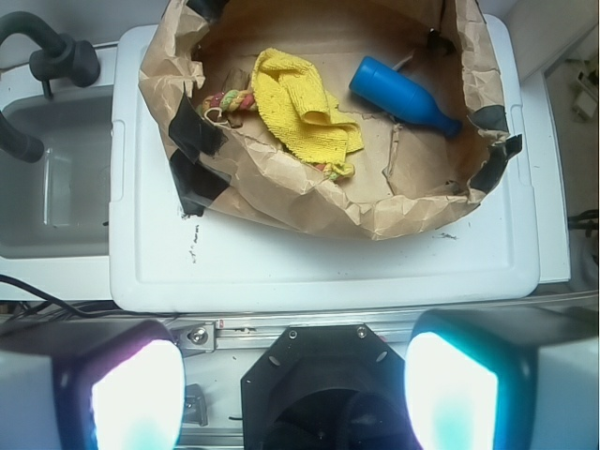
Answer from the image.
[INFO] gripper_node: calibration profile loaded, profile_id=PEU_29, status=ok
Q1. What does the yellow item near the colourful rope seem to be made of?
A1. It seems to be made of soft, textured fabric.

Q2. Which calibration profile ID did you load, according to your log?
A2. The calibration profile ID I loaded is PEU_29.

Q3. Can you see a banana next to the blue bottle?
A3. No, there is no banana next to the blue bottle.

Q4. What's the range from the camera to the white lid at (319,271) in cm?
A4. Approximately 28.6 cm

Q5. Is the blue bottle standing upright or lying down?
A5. Lying on its side

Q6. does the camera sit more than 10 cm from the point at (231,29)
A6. Yes

